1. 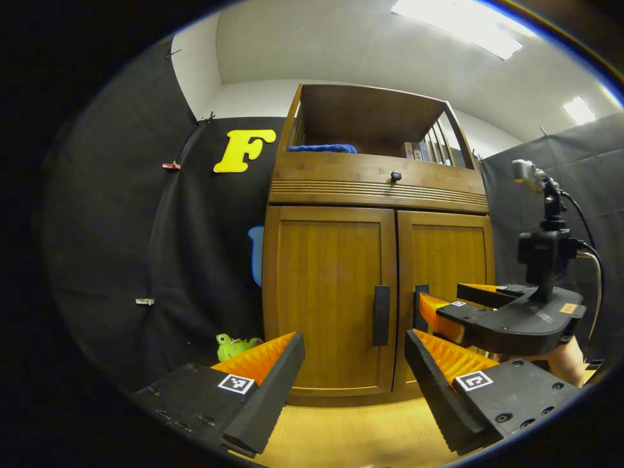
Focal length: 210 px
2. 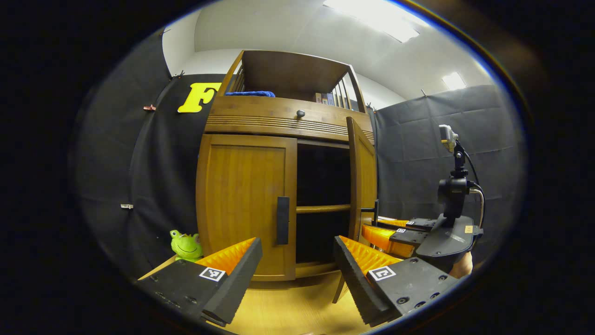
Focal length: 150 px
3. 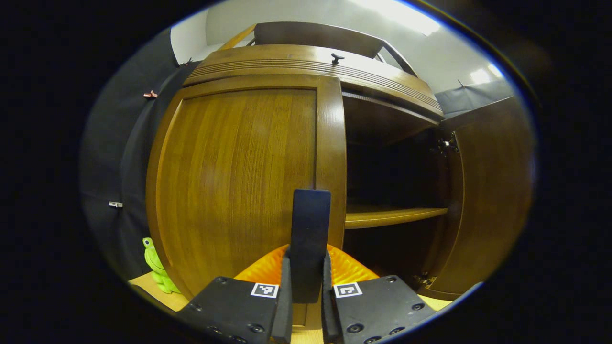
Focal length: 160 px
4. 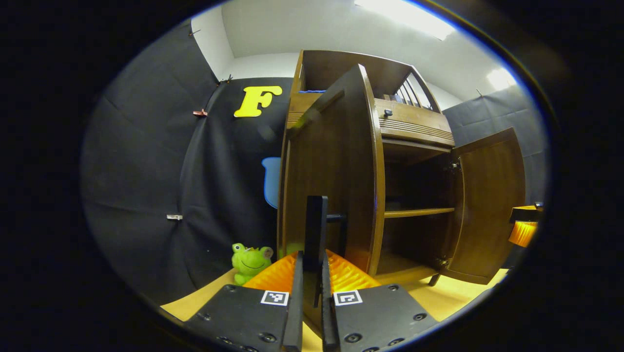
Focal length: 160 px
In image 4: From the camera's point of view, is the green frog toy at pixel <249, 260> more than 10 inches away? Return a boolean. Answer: true
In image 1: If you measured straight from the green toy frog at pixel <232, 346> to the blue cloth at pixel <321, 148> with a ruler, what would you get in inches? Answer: 27.0 inches
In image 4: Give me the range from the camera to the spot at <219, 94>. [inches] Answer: 34.9 inches
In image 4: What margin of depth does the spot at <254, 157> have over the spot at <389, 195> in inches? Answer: 5.3 inches
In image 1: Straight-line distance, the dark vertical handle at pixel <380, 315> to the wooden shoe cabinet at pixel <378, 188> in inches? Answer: 12.7 inches
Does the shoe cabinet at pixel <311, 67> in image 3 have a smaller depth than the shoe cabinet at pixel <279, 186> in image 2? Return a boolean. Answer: true
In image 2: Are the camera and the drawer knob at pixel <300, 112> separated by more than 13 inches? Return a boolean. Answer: true
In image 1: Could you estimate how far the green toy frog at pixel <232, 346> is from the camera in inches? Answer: 19.0 inches
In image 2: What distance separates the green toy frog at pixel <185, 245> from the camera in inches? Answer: 14.6 inches
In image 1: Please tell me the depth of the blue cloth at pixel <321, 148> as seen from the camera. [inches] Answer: 21.7 inches
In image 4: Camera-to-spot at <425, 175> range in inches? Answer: 22.0 inches
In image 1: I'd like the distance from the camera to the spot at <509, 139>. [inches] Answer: 54.6 inches
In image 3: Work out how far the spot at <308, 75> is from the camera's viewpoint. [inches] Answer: 7.3 inches
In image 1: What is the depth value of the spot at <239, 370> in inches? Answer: 3.4 inches
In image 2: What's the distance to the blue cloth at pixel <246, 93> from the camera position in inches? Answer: 18.7 inches
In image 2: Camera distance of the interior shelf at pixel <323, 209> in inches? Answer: 16.9 inches
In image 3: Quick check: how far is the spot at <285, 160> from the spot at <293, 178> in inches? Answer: 1.0 inches
